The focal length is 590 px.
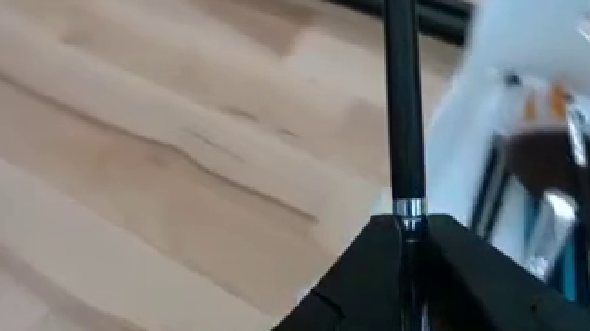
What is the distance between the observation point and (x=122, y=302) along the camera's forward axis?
0.348 m

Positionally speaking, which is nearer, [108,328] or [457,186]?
[457,186]

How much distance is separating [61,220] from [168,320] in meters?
0.100

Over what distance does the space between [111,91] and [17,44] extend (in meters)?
0.097

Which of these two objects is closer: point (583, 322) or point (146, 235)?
point (583, 322)

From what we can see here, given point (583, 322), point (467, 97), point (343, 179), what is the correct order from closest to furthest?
point (583, 322) < point (467, 97) < point (343, 179)

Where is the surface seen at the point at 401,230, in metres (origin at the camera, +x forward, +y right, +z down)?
(0.096, 0.018, 0.011)

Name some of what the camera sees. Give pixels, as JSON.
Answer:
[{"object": "brush", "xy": [394, 24]}]

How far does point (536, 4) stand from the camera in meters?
0.256

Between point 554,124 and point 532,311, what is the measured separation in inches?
9.75

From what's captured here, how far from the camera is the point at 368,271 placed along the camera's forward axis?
3.17 inches

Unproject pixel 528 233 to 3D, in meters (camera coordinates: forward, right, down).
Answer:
(0.283, 0.116, 0.034)

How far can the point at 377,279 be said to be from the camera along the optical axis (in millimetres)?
78

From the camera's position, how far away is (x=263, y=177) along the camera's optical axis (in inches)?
13.73

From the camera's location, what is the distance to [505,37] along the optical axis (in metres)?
0.279

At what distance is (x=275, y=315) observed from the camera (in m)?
0.318

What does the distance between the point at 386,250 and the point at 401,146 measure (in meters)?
0.021

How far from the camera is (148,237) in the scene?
14.09 inches
